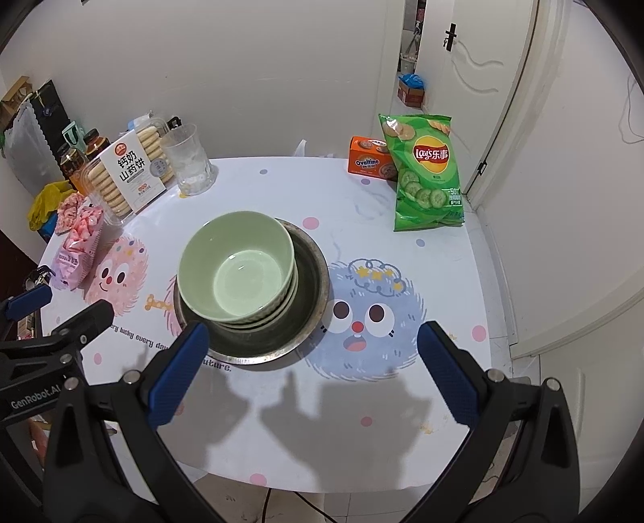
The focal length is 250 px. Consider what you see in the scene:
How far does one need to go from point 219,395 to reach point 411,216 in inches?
14.15

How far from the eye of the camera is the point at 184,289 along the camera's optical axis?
8.32 inches

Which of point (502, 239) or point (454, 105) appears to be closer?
point (502, 239)

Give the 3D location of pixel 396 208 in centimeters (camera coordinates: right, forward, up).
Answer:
(12.9, 35.7, 6.7)

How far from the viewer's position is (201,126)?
972 mm

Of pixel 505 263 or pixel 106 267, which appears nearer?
pixel 106 267

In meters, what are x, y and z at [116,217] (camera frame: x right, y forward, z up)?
(-0.416, 0.403, 0.076)

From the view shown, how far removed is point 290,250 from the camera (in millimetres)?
231

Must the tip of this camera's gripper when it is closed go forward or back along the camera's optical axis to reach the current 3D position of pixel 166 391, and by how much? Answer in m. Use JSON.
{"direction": "back", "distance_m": 0.064}

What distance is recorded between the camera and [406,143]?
325mm

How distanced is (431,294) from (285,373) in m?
0.218

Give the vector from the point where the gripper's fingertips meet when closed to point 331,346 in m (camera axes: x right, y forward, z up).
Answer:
(0.023, 0.152, -0.075)

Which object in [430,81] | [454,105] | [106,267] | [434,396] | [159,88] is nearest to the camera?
[434,396]

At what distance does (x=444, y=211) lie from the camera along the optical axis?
1.094ft

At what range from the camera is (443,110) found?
138.2 cm

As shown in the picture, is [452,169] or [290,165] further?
[290,165]

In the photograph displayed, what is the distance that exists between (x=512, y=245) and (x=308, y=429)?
1.296 m

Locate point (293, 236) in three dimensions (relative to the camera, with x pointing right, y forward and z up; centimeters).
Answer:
(-2.2, 30.1, 2.0)

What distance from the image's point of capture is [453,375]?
73 millimetres

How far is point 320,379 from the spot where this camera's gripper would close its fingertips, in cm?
17.2

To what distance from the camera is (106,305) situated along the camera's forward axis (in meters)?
0.114

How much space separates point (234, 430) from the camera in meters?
0.226

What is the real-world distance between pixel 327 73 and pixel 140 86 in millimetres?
851

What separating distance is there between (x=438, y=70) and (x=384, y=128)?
5.893 feet

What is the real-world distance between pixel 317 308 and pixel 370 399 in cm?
12.8

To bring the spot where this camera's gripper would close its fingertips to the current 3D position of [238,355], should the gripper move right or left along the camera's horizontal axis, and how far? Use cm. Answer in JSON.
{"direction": "left", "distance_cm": 7.6}

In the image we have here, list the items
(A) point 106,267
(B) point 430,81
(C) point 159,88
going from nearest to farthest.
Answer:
(A) point 106,267 → (C) point 159,88 → (B) point 430,81
